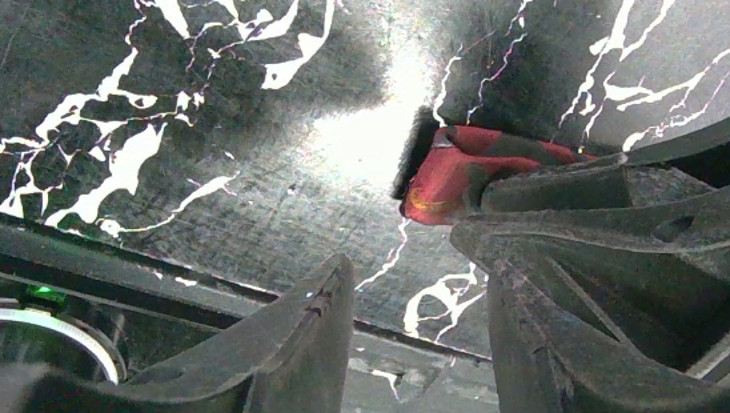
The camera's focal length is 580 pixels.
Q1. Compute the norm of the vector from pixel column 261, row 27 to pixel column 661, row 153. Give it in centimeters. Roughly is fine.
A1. ~12 centimeters

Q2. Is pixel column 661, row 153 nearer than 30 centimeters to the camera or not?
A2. Yes.

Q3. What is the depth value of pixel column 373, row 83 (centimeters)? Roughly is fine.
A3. I'd say 18 centimeters.

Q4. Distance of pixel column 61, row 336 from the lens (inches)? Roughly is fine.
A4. Around 7 inches.

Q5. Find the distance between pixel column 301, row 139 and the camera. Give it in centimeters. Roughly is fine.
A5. Close to 19 centimeters.

